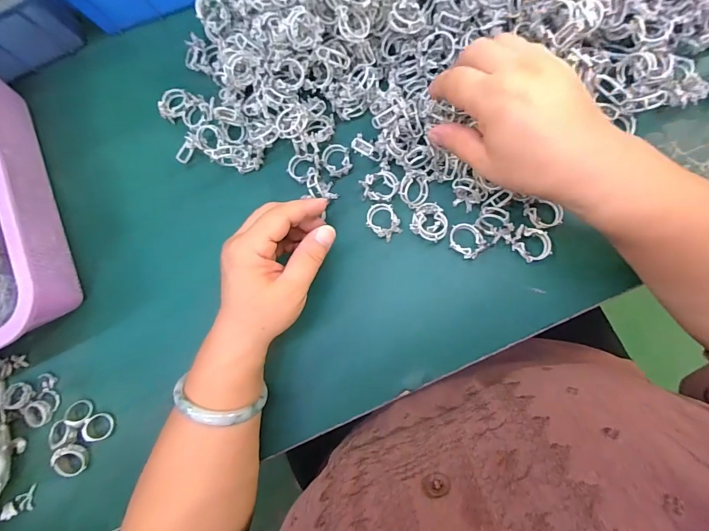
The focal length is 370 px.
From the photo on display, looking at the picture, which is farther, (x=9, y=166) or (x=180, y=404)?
(x=9, y=166)

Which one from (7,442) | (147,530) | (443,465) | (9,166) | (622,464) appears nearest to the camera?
(622,464)

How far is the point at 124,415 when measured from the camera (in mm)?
349

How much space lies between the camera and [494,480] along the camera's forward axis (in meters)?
0.186

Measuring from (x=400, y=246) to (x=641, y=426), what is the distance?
0.197m

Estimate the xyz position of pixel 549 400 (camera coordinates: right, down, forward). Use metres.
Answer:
(0.112, 0.077, 0.207)

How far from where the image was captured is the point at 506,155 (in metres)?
0.213

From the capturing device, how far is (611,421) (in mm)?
182

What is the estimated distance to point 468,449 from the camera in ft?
0.670

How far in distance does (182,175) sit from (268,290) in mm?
188

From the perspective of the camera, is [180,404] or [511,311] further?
[511,311]

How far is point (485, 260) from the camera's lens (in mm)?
307

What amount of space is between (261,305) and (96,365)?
0.221 m

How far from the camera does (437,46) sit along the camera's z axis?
0.961 feet

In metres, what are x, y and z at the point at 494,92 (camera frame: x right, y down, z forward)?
(0.079, -0.098, 0.203)

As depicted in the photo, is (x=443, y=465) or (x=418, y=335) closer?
(x=443, y=465)

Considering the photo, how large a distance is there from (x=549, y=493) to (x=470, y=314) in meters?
0.153

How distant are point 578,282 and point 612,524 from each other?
0.184 m

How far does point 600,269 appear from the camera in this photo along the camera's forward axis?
28.7cm

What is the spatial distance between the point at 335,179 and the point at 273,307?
0.139 m

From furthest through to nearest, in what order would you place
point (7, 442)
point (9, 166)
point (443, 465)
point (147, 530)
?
1. point (7, 442)
2. point (9, 166)
3. point (147, 530)
4. point (443, 465)

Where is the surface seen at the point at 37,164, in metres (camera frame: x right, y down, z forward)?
(-0.319, -0.102, 0.377)

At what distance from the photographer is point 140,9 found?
0.373m
